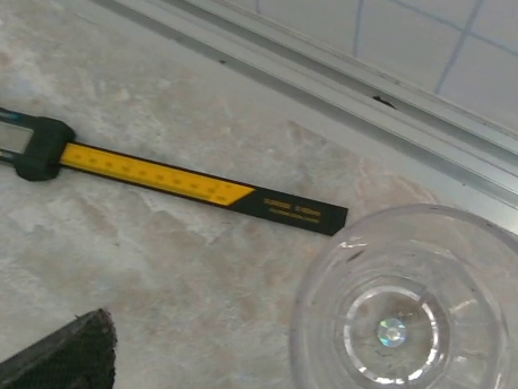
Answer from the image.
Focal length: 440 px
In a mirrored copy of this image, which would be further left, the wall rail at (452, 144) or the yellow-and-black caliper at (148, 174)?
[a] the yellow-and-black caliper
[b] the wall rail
[b] the wall rail
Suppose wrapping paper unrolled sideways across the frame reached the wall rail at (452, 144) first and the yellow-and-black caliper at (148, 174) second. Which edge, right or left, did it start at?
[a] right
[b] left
[a] right
